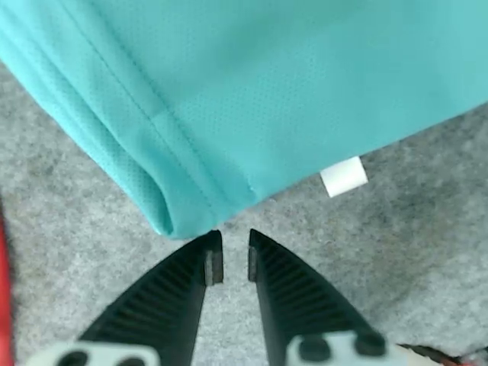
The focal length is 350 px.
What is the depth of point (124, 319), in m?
0.08
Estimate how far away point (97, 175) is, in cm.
11.6
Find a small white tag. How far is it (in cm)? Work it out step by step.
Pixel: (343, 178)
Opposite edges: (324, 184), (363, 168)
Size in the image = sqrt((363 - 324)^2 + (184 - 168)^2) = 42 px
Real size: about 1.5 cm
Depth = focal length * real size / size in the image = 350 * 1.5 / 42 = 12.5 cm
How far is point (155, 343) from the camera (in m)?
0.08
